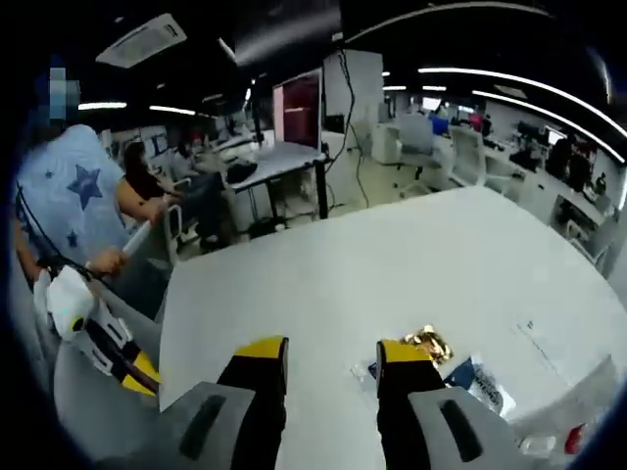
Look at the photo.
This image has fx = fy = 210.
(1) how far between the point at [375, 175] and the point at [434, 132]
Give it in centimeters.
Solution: 106.0 cm
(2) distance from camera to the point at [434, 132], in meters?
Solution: 2.060 m
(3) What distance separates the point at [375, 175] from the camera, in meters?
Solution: 2.791 m
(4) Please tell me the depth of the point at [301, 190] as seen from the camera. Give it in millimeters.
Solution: 2043 mm
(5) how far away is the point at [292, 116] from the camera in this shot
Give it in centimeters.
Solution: 54.1 cm
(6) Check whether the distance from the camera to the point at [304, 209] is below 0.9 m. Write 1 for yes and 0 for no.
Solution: 0
